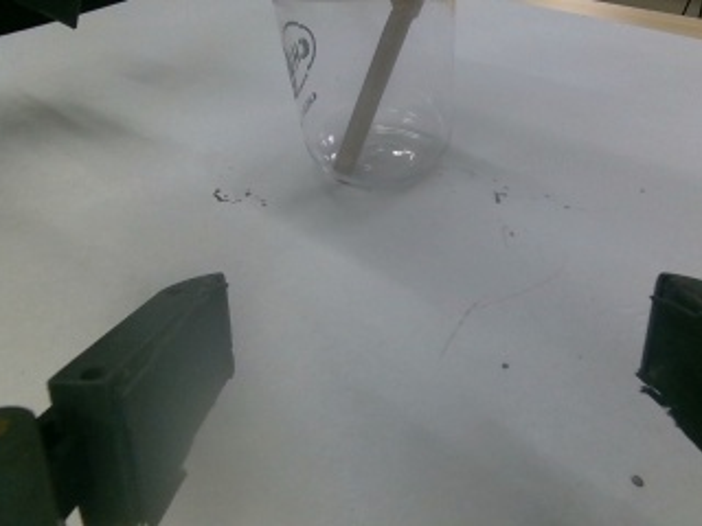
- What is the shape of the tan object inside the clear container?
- Long, thin and straight
- Where along the depth axis is the surface at 229,167, counting from the camera? [cm] Return JSON.
- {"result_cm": 24.9}
- Give me the range from the camera to the jar near 369,93. [cm] Return JSON.
- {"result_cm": 18.9}
- Roughly how far is the jar near 369,93 from the surface at 264,441 in the actual scene? [cm] Return JSON.
- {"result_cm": 13.3}
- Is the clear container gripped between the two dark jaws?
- No, it isn't
- Which is at less depth: the surface at 34,375 or the surface at 604,492? Return JSON.
- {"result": "surface at 604,492"}
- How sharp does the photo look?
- The photo looks somewhat soft and grainy, without crisp detail.
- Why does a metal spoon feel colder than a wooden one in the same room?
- Metal conducts heat away from your hand faster than wood does.
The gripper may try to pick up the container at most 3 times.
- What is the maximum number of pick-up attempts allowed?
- The gripper is allowed at most 3 attempts.
